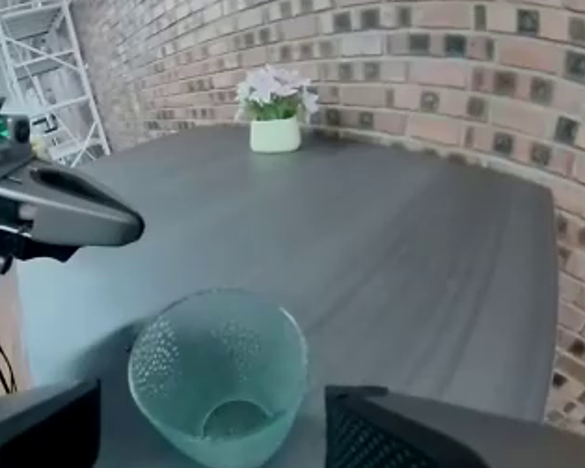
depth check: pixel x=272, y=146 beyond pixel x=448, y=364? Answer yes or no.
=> Yes
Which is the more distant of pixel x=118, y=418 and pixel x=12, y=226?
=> pixel x=118, y=418
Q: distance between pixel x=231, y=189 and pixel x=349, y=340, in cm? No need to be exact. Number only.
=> 36
